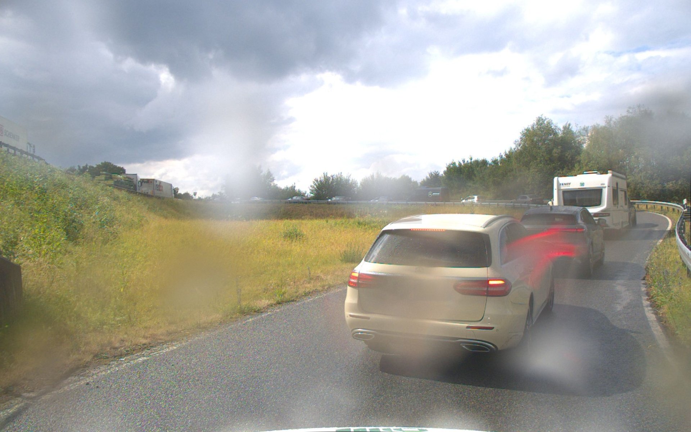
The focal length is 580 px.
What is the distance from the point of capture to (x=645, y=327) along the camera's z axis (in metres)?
7.62

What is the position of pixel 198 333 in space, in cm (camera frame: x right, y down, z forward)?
(-194, 146, 735)

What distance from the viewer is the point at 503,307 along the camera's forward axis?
5205mm

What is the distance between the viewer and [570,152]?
76.9 meters

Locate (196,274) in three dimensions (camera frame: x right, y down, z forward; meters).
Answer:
(-3.61, 1.39, 13.56)

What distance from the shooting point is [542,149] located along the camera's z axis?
7720 centimetres

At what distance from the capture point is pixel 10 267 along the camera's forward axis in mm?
7612

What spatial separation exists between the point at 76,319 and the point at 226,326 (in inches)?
88.5

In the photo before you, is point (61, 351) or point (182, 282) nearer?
point (61, 351)

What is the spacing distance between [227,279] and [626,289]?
27.6ft

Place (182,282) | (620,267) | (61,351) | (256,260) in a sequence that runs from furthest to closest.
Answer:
(256,260)
(620,267)
(182,282)
(61,351)

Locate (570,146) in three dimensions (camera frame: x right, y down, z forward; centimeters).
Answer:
(2997, -865, 7954)

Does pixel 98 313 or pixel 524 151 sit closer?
pixel 98 313

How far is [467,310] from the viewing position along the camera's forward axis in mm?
5288

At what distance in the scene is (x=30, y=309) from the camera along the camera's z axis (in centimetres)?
784

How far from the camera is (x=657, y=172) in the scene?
224 ft

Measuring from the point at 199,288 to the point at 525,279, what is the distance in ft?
27.5

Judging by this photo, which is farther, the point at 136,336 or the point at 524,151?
the point at 524,151

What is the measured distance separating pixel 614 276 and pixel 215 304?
8.38m

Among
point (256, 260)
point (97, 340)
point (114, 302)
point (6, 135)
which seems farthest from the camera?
point (6, 135)

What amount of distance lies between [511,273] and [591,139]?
74944 mm

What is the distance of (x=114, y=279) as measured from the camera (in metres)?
12.2

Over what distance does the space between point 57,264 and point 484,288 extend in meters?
8.01
